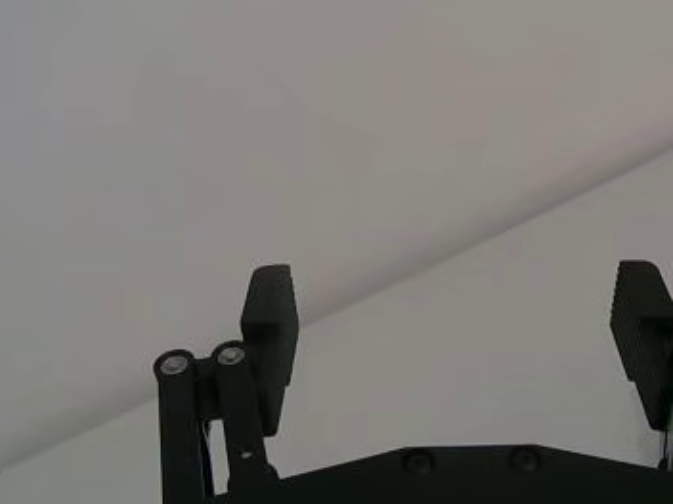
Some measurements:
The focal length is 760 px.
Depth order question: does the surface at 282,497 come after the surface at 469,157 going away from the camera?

Nope.

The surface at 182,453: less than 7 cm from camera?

Nope.

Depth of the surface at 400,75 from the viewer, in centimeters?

It's 37.6 cm away.

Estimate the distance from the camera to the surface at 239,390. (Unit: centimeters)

Depth: 14.3 cm.

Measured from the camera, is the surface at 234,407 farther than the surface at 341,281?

Nope.

